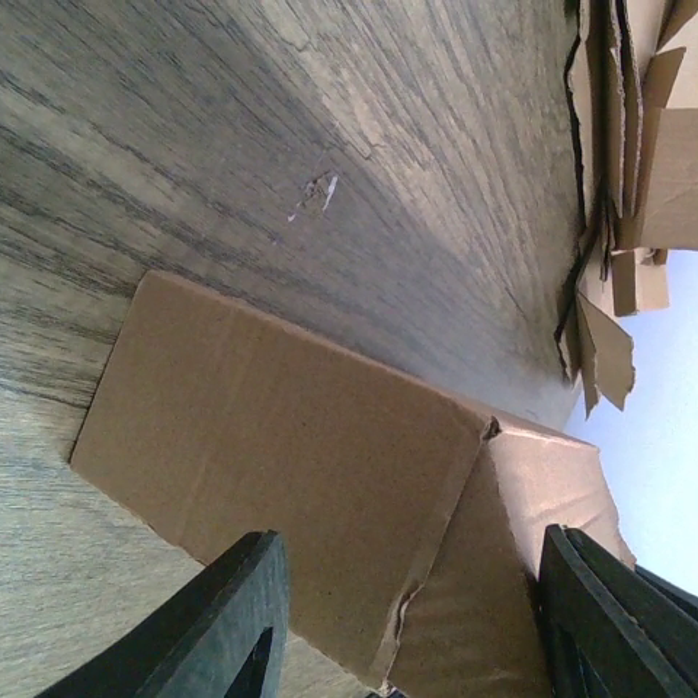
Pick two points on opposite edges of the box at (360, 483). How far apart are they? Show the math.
True size ≈ 5.0 cm
Edges: (299, 634), (405, 376)
Apparent size = √((405 − 299)² + (634 − 376)²) = 279 px
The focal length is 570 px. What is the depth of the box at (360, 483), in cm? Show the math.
Depth = focal length × true size / apparent size = 570 × 5.0 / 279 = 10.2 cm
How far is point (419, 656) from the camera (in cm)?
9.5
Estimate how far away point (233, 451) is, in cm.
11.6
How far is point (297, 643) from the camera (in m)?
0.284
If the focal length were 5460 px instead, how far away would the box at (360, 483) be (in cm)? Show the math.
Depth = focal length × true size / apparent size = 5460 × 5.0 / 279 = 97.8 cm
